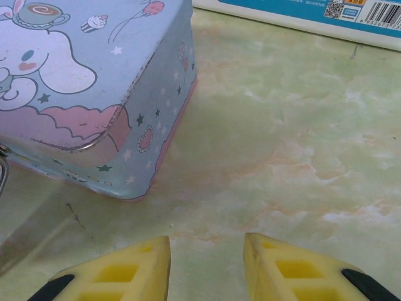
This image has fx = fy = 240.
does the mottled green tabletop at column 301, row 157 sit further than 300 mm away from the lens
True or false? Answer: false
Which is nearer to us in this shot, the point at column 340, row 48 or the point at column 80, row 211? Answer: It's the point at column 80, row 211.
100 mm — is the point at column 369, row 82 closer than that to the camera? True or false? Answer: false
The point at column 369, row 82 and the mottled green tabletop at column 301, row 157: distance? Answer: approx 96 mm
